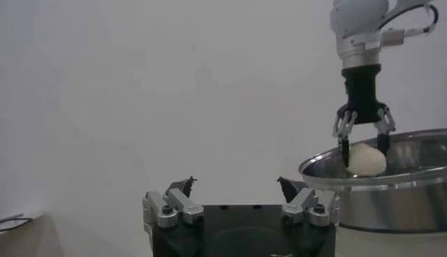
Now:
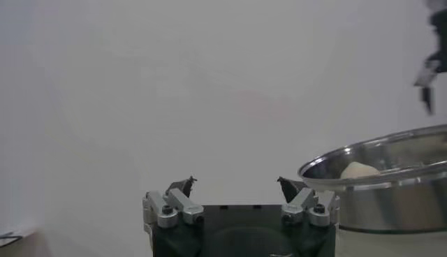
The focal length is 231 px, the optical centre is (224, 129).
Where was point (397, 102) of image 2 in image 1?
[401, 101]
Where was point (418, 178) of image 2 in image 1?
[414, 182]
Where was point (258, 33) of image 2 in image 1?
[265, 27]
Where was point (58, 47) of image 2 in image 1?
[65, 36]
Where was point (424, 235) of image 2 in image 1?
[416, 235]
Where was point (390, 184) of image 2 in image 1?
[387, 187]
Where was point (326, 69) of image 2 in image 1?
[332, 66]
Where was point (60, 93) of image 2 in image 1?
[67, 82]
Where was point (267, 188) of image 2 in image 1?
[267, 181]
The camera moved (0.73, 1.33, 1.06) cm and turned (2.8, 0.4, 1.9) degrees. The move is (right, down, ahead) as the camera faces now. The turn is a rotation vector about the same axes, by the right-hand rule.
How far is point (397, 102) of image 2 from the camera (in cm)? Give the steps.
Same point in image 1: (401, 101)
Lens distortion: small
With the camera's turn undone = (401, 101) rotated by (-2.8, -0.4, -1.9) degrees = (397, 107)
Disparity in y = 107 - 102 = 5 px, too small to triangulate
Depth: about 71.9 cm
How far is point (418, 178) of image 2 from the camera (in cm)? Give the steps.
Same point in image 1: (414, 182)
Lens distortion: small
With the camera's turn undone = (414, 182) rotated by (-2.8, -0.4, -1.9) degrees = (415, 187)
Disparity in y = 187 - 178 = 9 px, too small to triangulate
Depth: about 26.0 cm
